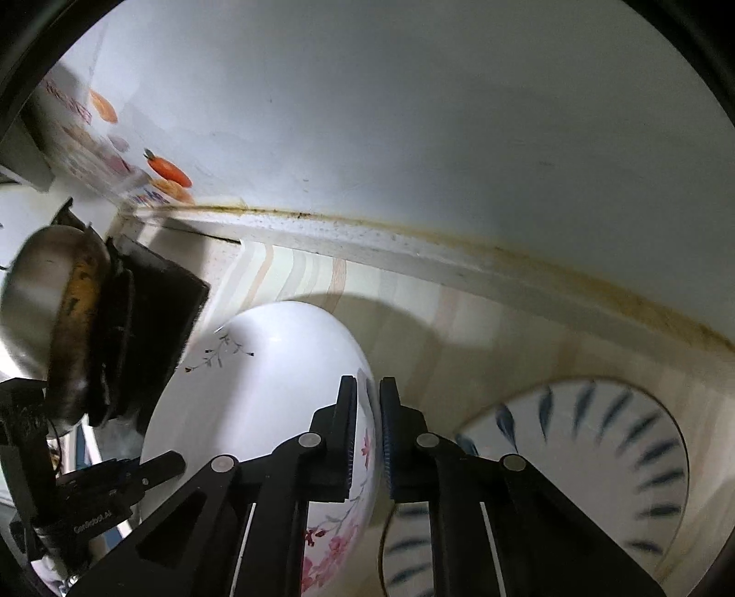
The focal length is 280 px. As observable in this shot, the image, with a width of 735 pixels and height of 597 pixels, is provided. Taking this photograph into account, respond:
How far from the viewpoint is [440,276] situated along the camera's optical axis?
6.43 inches

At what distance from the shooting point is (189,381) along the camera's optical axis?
0.639 ft

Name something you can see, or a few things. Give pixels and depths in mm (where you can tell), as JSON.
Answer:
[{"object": "pan", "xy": [60, 321]}, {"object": "counter", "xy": [459, 312], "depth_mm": 165}]

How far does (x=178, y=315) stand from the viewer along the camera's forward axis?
0.287 metres

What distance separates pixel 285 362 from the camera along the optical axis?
185mm

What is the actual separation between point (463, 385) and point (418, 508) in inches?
3.06

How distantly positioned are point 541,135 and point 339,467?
0.112 metres

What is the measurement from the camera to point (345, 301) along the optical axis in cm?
20.0

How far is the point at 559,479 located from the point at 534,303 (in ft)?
0.332

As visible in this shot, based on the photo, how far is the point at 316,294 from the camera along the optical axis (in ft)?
0.698

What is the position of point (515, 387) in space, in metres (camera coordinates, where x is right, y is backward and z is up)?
(0.083, -0.139, -0.042)

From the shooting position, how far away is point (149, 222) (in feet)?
1.481

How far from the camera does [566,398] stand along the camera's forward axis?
12.4cm

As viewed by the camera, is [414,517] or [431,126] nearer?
[431,126]

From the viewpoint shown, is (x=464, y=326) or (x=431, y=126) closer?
(x=431, y=126)

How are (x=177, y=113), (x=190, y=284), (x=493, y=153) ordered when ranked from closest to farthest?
(x=493, y=153)
(x=177, y=113)
(x=190, y=284)

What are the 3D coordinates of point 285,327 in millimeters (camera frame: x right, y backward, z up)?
(-55, -186, -10)

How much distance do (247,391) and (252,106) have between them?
18.4 centimetres
